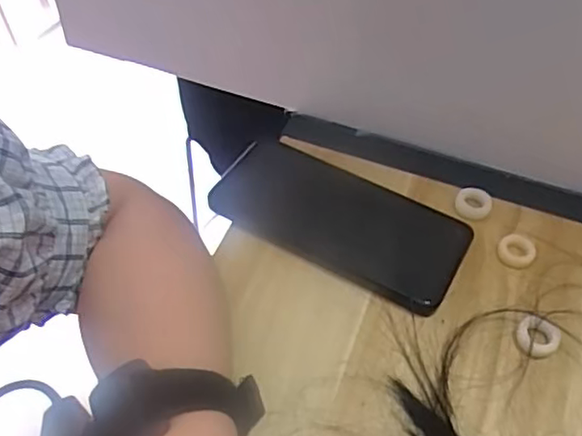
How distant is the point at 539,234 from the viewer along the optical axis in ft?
1.325

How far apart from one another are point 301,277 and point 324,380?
0.226ft

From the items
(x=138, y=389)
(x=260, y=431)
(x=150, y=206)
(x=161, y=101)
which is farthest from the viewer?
(x=161, y=101)

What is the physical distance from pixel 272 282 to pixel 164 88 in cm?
150.3

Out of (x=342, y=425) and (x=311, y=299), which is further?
(x=311, y=299)

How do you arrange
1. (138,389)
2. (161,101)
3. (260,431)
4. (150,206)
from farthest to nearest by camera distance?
(161,101) → (150,206) → (260,431) → (138,389)

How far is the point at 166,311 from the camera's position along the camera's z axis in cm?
33.8

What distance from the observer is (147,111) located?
185.9cm

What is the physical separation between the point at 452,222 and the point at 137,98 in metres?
1.596

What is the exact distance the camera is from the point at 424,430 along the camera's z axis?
316 mm

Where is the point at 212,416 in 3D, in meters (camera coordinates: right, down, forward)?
(-0.031, 0.078, 0.243)

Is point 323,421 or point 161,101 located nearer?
point 323,421

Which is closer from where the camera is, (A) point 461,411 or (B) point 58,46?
(A) point 461,411

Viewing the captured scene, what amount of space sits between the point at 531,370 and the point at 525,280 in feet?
0.200

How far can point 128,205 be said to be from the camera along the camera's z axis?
0.350 metres

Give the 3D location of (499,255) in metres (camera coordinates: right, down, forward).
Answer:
(0.131, 0.024, 0.389)

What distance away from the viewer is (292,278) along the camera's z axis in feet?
1.228

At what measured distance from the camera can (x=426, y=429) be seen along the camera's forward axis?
31.7 centimetres

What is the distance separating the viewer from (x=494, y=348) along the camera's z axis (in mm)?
349

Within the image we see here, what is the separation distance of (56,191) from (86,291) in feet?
0.184

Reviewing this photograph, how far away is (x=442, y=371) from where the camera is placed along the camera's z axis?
0.338 m

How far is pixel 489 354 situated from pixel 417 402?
2.08 inches

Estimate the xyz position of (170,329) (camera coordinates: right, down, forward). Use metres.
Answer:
(-0.065, 0.060, 0.336)
